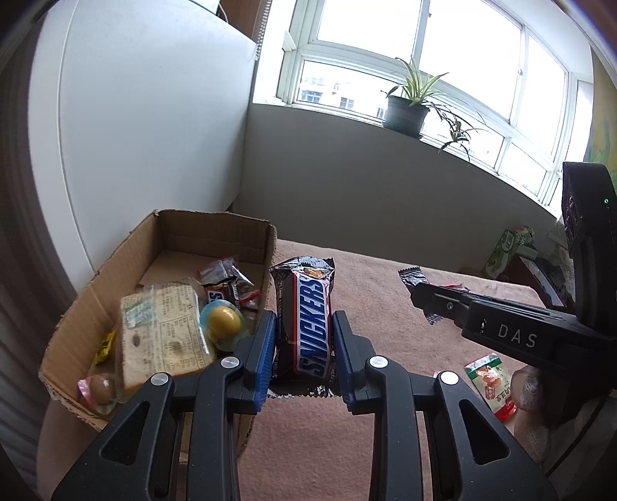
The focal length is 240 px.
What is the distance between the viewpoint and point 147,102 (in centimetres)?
21.5

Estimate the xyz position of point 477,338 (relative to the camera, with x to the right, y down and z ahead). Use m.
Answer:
(0.076, 0.036, 0.079)

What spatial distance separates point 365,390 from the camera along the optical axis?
0.067m

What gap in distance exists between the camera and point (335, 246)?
89.1cm

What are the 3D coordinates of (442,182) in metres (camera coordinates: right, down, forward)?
(0.488, -0.258, 0.707)

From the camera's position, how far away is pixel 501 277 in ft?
2.479

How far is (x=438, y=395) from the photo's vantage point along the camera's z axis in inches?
2.31

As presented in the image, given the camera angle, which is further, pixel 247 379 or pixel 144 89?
pixel 144 89

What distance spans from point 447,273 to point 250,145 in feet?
2.181

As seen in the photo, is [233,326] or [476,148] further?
[476,148]

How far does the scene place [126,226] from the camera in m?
0.254

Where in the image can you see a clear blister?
[222, 322]

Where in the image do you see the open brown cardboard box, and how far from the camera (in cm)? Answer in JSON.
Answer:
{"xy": [162, 270], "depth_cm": 26.3}

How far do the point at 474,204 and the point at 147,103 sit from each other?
1.011m

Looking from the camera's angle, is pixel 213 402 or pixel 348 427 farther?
pixel 348 427

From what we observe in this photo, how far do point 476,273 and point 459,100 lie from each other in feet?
3.723

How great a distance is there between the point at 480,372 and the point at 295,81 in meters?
1.521

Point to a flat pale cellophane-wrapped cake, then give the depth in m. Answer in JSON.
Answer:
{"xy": [166, 332], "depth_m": 0.159}

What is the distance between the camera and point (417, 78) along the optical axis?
53.2 cm

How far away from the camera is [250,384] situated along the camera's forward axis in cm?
6.9
